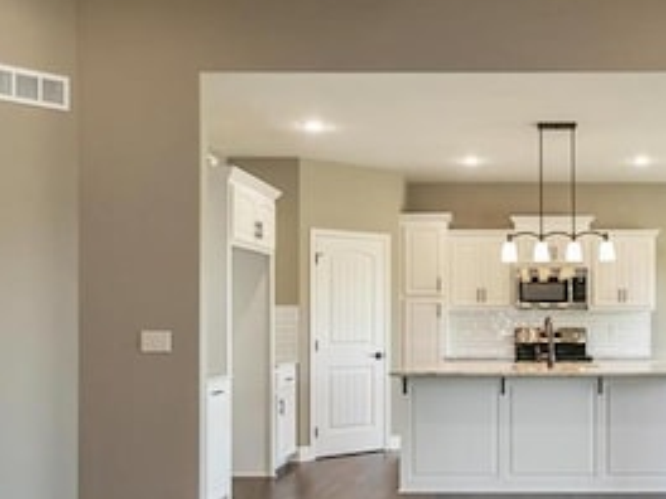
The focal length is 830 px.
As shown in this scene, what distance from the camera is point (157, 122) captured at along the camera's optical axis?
214 inches

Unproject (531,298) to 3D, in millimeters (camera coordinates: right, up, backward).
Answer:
(2167, -527, -8827)

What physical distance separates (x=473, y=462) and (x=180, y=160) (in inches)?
117

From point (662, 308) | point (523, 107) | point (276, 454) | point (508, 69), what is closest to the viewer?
point (508, 69)

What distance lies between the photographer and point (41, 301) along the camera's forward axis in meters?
5.30

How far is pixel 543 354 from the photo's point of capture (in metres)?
9.02

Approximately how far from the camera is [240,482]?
23.2 feet

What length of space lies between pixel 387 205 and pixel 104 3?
13.7ft

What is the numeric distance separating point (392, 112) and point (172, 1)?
5.58 ft

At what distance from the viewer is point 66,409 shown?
5.31 m

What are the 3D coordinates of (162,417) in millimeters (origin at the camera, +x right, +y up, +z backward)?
(-981, -1020, -5228)

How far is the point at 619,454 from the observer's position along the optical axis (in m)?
5.86

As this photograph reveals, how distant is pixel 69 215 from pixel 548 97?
310 centimetres

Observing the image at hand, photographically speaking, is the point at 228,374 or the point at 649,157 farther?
the point at 649,157

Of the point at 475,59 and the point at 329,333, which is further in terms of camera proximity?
the point at 329,333

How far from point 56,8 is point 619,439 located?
4660 mm

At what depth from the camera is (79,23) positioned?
18.3 feet

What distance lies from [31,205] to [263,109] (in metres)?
1.79

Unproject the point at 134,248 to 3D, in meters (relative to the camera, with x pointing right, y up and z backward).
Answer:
(-1.13, -0.01, -5.37)

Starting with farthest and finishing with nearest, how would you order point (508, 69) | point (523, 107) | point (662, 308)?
point (662, 308) > point (523, 107) > point (508, 69)

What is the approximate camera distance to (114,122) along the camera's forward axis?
547 cm

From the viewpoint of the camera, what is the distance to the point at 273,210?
803 cm

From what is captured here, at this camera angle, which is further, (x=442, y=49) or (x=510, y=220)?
(x=510, y=220)
